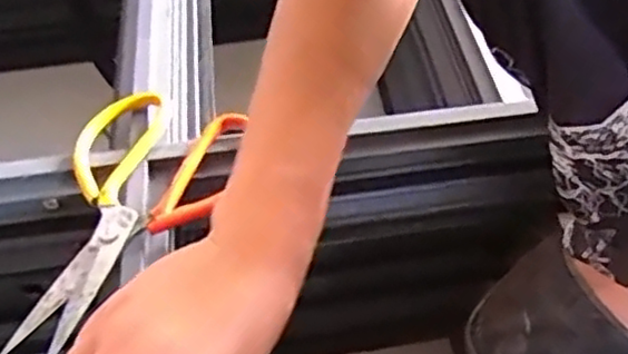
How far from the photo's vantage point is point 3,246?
20.40 inches

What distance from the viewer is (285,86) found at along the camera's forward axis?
1.255 feet

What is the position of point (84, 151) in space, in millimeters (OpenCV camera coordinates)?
(-153, -17, 494)

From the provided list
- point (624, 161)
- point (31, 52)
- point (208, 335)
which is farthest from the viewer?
point (31, 52)

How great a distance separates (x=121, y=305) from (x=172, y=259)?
0.034 meters

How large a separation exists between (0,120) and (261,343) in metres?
1.010

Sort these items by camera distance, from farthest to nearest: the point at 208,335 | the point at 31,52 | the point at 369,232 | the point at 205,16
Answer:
the point at 31,52
the point at 205,16
the point at 369,232
the point at 208,335

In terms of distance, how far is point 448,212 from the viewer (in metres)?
0.536

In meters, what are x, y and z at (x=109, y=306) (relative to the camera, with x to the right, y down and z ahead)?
(-0.104, 0.066, 0.376)

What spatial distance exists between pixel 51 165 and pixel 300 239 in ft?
0.698

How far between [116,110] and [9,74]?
2.598ft

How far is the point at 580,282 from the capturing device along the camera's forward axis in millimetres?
444

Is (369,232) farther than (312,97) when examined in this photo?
Yes

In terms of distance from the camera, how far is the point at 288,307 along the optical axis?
1.223 feet

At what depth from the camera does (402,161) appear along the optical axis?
0.512 metres

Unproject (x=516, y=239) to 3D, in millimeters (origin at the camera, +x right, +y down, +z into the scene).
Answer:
(167, 52, 591)

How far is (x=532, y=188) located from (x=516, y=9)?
0.336 metres

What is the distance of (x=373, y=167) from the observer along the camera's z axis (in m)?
0.510

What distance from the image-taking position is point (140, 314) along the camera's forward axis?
0.354 m

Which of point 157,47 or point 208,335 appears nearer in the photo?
point 208,335

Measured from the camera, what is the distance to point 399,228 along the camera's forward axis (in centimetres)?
54.0

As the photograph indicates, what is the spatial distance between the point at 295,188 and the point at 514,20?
182 millimetres
